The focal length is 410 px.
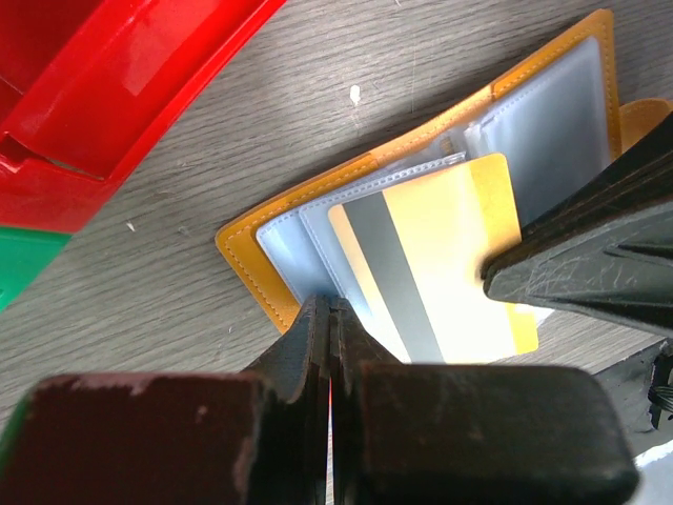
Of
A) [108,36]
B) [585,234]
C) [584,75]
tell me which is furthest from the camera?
[584,75]

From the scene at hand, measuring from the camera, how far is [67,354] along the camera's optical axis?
0.134 meters

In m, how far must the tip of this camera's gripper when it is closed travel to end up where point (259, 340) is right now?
0.030

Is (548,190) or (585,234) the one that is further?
(548,190)

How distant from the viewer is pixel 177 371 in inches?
5.90

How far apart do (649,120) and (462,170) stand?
0.294ft

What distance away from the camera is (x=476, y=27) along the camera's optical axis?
0.134 meters

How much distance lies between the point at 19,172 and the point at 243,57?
6.9cm

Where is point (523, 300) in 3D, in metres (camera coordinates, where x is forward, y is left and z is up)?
(0.130, -0.059, -0.014)

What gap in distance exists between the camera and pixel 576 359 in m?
0.230

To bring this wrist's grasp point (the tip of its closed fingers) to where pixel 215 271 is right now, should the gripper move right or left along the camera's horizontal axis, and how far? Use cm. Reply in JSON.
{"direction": "left", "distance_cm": 3.8}

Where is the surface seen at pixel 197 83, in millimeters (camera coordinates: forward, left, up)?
(85, 29, 35)

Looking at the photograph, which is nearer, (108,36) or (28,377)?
(108,36)

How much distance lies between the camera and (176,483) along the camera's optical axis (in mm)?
29

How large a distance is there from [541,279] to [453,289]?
2.7 centimetres

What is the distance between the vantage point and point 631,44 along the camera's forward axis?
0.156 m

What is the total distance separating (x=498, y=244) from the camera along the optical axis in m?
0.130

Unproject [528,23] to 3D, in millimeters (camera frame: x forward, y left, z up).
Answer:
(139, -65, 79)

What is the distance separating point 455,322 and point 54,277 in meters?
0.130

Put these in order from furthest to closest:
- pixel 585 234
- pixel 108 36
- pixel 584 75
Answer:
1. pixel 584 75
2. pixel 585 234
3. pixel 108 36

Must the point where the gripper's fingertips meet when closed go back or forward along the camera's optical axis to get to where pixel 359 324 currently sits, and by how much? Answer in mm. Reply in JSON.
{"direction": "back", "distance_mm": 39}

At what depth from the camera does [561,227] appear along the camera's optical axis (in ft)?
0.398

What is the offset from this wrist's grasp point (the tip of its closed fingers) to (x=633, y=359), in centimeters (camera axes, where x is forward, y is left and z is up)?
(9.9, -18.4, -4.5)

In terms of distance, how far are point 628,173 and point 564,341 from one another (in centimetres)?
12.9

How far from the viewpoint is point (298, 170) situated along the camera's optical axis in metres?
0.134

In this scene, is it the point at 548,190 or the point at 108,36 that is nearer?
the point at 108,36

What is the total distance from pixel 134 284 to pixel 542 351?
19.7 centimetres
